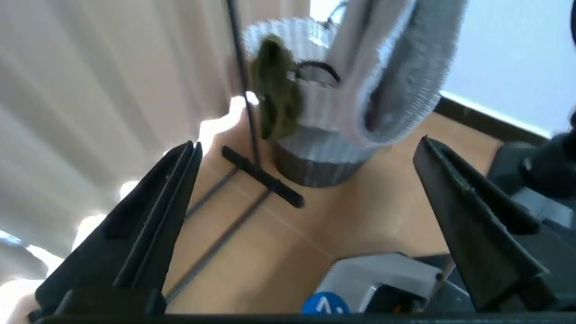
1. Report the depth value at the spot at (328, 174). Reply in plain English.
0.956 m or so.
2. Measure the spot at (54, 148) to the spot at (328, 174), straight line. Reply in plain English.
I get 0.754 m.
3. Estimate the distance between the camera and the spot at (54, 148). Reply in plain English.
0.695 m, roughly.
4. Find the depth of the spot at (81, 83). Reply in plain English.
Close to 0.672 m.
